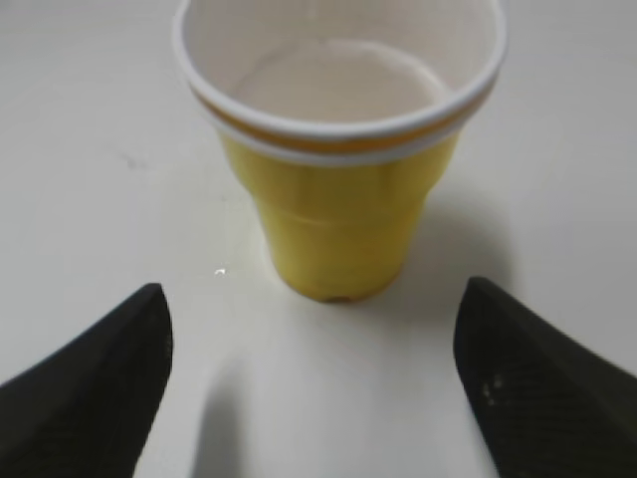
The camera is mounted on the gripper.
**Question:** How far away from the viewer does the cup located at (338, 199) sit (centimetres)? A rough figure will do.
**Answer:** ~10 cm

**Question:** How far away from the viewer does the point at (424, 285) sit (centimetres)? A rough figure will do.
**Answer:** ~16 cm

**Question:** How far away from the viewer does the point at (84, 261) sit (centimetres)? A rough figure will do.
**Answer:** ~17 cm

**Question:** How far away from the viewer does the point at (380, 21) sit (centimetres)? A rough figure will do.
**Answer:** ~13 cm

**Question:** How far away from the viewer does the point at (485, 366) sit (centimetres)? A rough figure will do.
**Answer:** ~11 cm

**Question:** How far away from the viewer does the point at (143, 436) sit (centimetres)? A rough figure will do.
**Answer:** ~10 cm

